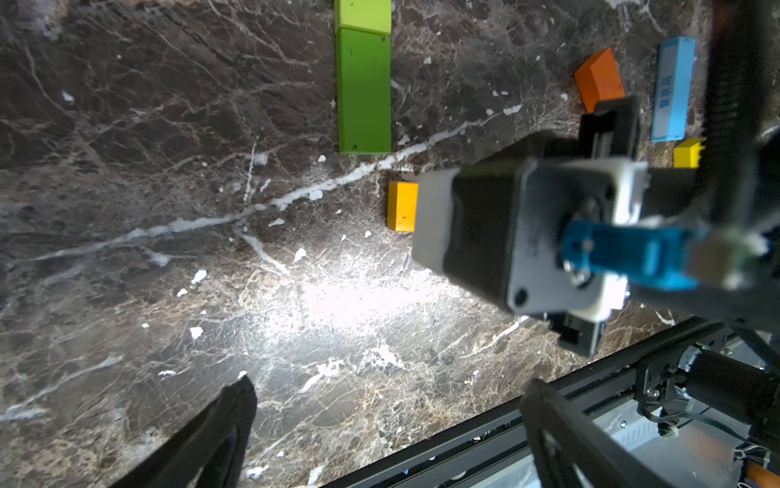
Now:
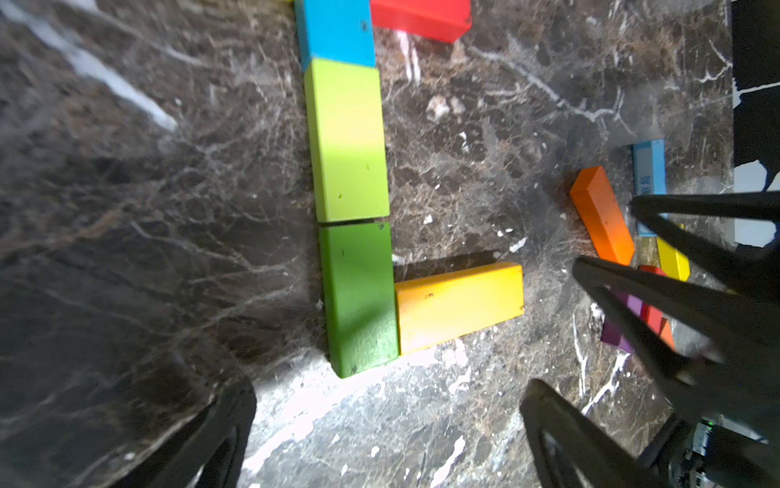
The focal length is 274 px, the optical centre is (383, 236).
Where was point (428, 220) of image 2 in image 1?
[427, 61]
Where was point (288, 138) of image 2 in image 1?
out of view
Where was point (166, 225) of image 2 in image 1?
[229, 7]
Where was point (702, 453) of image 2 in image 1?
[687, 369]
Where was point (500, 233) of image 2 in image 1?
[495, 93]
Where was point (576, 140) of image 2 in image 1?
[590, 23]
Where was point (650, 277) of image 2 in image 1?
moved
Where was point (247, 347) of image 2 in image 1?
[279, 117]
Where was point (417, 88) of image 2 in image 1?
out of view
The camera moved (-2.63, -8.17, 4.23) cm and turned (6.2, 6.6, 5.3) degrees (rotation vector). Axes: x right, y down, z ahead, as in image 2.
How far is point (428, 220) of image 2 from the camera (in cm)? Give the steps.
In image 1: (427, 61)
Lens distortion: small, but non-square pixels can throw off triangulation
Estimated depth ≈ 15.3 cm
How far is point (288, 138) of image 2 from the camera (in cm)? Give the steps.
In image 1: out of view, so can't triangulate
Estimated depth ≈ 11.6 cm
